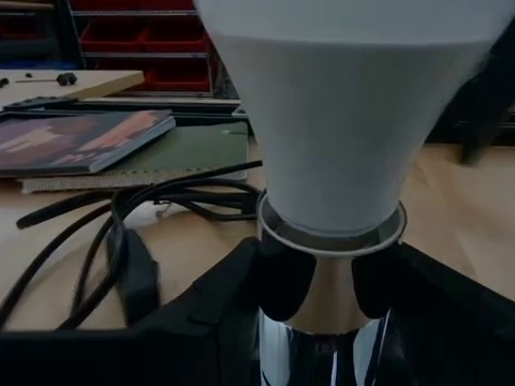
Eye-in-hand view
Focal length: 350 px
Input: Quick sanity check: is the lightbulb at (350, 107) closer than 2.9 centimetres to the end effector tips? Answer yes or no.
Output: No
